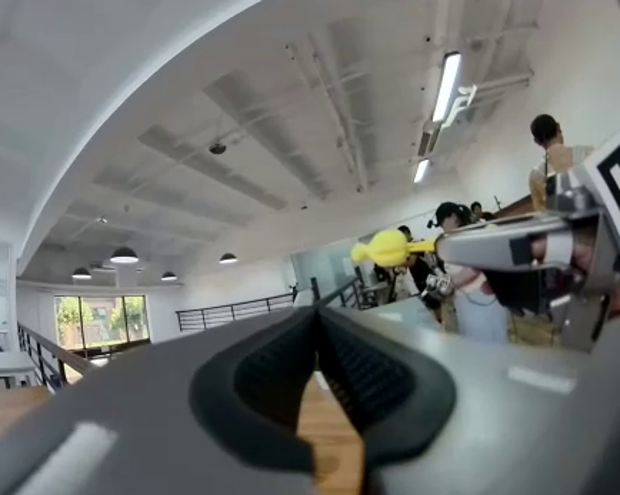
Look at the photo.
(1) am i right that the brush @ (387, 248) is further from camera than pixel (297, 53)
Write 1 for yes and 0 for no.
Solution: 0
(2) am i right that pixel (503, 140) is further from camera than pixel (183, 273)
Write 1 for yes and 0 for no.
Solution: 0
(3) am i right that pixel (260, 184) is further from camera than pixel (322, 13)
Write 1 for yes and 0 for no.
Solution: 1
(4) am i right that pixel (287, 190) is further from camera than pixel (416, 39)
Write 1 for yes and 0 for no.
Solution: 1
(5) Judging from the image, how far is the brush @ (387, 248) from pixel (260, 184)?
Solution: About 5.20 meters.
